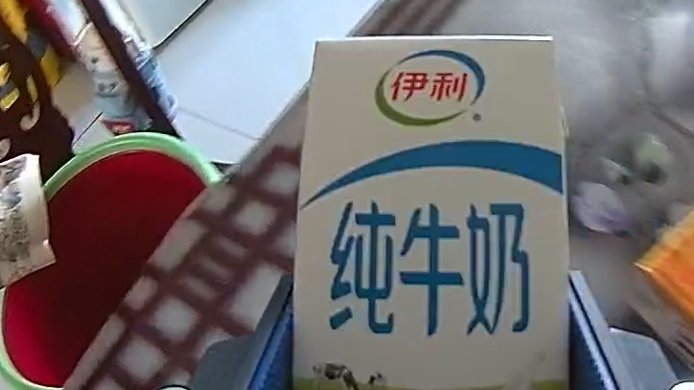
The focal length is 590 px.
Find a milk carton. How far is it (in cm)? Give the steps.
Pixel: (434, 256)
Edges: (293, 309), (566, 309)
Size in the image = 566 - 293 = 273 px
Physical size ~ 5.0 cm
Distance from the camera = focal length * physical size / size in the image = 590 * 5.0 / 273 = 10.8 cm
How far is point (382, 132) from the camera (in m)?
0.114
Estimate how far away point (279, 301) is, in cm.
10.5
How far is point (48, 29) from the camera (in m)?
1.646
